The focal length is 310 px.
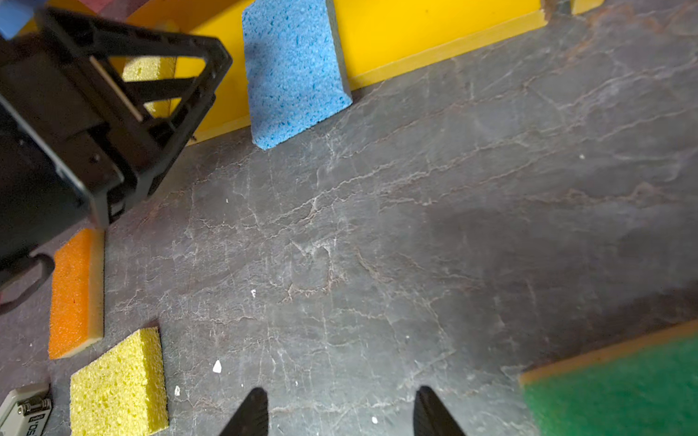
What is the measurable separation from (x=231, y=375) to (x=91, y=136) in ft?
0.557

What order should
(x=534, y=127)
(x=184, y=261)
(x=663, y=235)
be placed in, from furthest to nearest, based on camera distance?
(x=184, y=261)
(x=534, y=127)
(x=663, y=235)

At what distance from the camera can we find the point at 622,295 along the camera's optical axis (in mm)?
132

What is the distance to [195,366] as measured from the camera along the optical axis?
0.234 metres

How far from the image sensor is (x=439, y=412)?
80 mm

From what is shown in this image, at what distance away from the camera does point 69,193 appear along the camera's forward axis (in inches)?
4.91

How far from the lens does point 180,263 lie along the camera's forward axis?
26.9 cm

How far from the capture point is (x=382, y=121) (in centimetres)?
20.4

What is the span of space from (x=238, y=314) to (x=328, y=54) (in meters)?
0.179

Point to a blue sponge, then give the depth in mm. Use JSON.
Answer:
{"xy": [296, 54], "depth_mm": 218}

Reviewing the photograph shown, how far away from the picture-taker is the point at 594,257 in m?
0.139

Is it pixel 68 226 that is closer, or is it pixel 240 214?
pixel 68 226

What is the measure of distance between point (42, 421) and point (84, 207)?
1.153ft

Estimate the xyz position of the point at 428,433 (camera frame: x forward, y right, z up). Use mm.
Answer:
(79, 20, -51)

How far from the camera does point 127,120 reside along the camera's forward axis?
0.125 metres

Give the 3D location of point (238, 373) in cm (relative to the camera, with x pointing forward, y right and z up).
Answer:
(21.3, -7.8, -10.2)

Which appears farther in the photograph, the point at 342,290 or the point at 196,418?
the point at 196,418

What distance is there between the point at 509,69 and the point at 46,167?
0.722 feet
